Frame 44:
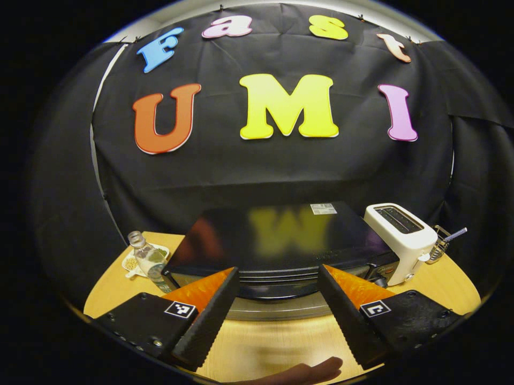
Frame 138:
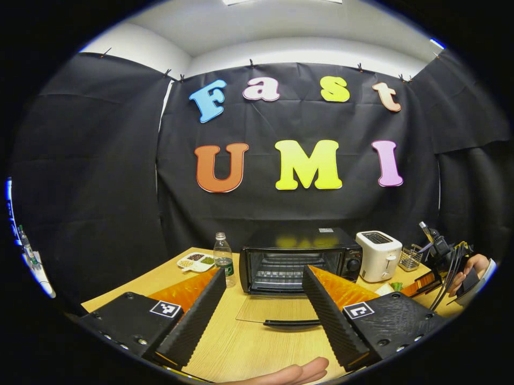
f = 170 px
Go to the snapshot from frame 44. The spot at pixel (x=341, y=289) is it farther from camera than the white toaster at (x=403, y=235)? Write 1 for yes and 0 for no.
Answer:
0
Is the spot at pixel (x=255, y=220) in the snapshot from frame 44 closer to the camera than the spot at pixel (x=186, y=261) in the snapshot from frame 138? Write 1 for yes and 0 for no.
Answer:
1
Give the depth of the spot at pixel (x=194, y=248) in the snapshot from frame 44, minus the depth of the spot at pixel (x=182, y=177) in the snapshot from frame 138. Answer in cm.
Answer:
-66.5
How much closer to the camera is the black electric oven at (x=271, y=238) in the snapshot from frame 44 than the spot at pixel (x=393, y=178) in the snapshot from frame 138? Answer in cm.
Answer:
45.8
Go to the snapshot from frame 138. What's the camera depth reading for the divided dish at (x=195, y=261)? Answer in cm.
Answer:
61.9
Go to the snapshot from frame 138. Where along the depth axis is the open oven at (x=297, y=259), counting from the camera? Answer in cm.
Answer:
58.5
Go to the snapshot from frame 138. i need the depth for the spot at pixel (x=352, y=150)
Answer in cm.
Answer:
76.8
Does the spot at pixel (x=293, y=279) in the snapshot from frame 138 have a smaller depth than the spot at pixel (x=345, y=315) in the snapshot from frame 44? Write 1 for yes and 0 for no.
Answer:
0
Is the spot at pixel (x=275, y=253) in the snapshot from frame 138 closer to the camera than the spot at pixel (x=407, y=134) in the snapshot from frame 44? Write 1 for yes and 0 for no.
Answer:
1
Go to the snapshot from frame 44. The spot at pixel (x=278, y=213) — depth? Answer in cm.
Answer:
31.5
